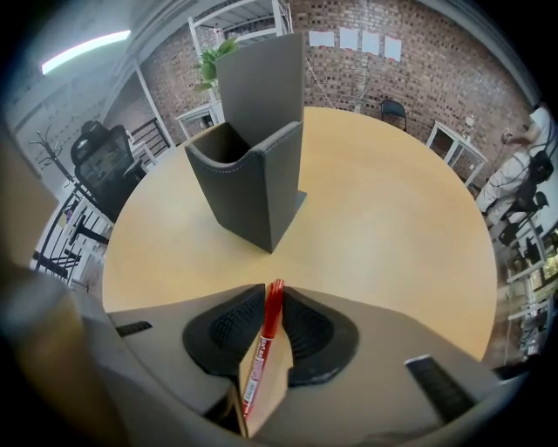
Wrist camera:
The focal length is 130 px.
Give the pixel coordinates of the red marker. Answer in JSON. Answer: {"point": [266, 337]}
